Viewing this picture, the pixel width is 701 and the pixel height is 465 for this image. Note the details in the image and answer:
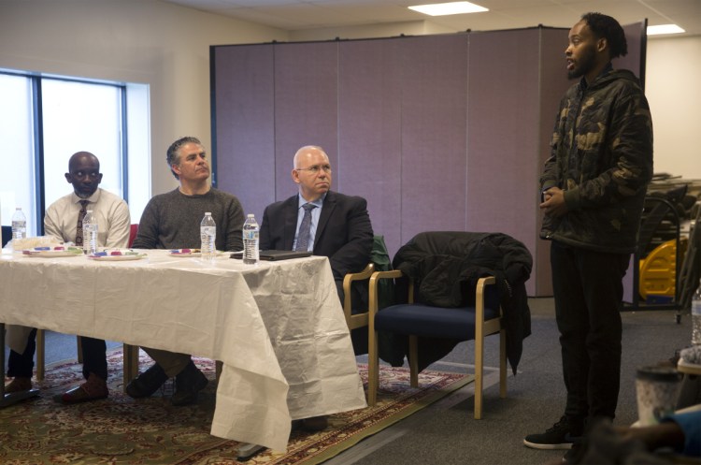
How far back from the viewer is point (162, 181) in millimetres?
8383

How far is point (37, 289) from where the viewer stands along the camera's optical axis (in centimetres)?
358

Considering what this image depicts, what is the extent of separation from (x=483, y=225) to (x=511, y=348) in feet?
12.3

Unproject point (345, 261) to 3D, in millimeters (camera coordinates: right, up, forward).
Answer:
(-25, -143, 4133)

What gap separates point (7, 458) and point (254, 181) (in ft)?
17.8

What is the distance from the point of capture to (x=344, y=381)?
354 cm

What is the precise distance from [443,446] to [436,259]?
3.79 ft

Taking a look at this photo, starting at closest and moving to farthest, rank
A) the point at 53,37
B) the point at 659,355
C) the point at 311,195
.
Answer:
the point at 311,195, the point at 659,355, the point at 53,37

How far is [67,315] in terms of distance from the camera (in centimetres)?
350

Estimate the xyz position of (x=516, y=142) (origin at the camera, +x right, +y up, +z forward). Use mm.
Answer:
(1491, 806, 7531)

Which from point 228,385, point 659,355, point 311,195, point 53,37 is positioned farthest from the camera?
point 53,37

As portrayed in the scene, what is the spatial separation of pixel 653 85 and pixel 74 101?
7.11m

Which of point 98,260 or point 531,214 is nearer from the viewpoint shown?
point 98,260

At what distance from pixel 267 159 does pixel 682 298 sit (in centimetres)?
409

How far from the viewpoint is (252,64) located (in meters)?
8.38

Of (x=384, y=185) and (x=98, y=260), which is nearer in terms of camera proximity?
(x=98, y=260)

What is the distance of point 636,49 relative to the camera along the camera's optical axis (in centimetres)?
717

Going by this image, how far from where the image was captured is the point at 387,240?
8047 millimetres

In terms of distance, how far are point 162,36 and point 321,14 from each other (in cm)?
186

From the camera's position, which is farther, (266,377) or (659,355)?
(659,355)

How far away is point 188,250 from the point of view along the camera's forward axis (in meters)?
3.83

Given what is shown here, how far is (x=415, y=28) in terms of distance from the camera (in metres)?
9.66

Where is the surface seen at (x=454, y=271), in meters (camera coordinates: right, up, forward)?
(0.52, -0.20, 4.16)
